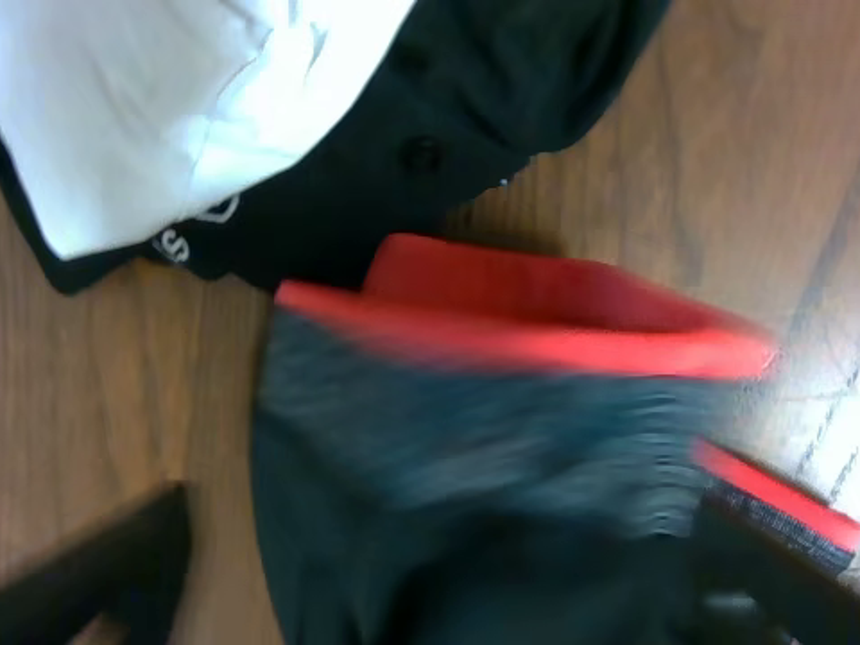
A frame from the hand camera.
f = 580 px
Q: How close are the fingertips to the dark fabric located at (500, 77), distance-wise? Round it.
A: Roughly 11 cm.
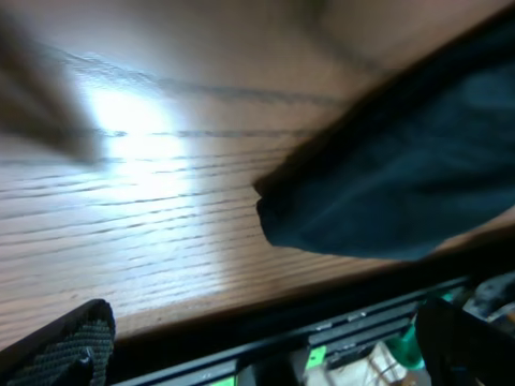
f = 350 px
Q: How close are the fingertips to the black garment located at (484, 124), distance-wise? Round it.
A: Roughly 15 cm.
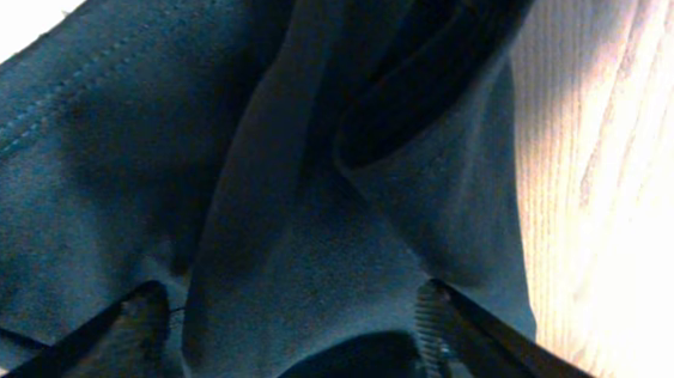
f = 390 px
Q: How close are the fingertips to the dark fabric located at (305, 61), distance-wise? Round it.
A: Roughly 6 cm.
